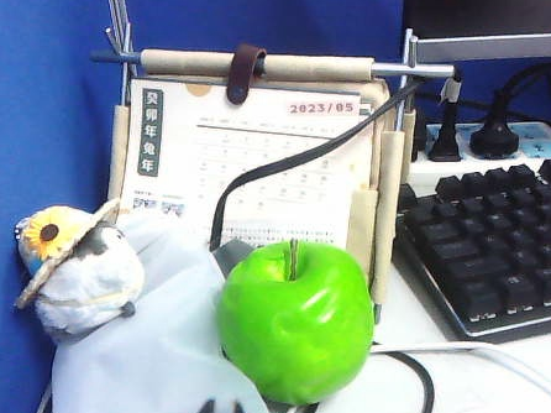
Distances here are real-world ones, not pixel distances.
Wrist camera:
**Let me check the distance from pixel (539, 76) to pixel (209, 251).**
Roughly 0.387 metres

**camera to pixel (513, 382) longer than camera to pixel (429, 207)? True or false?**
False

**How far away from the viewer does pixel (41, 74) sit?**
Roughly 0.340 metres

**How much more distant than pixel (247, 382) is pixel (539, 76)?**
Roughly 0.271 metres

